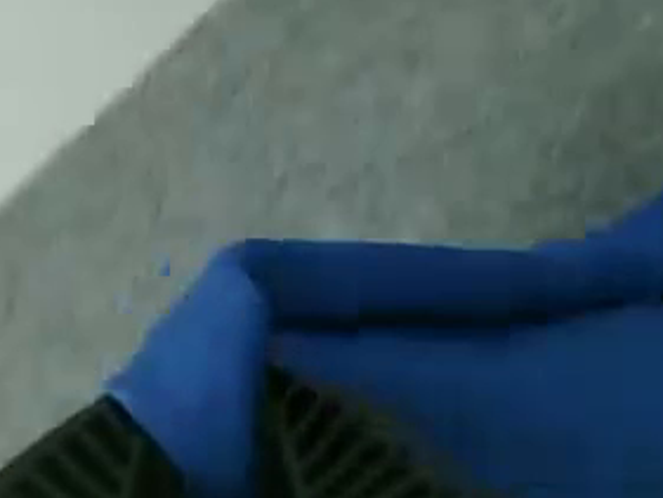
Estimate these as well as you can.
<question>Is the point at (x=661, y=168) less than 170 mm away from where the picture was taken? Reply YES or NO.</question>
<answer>NO</answer>
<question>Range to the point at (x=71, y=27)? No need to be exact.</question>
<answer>476 mm</answer>
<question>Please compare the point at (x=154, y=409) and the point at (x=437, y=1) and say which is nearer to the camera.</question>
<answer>the point at (x=154, y=409)</answer>
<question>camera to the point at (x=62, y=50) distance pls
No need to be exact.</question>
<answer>482 mm</answer>
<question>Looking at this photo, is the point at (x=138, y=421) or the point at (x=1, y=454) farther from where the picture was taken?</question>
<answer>the point at (x=1, y=454)</answer>
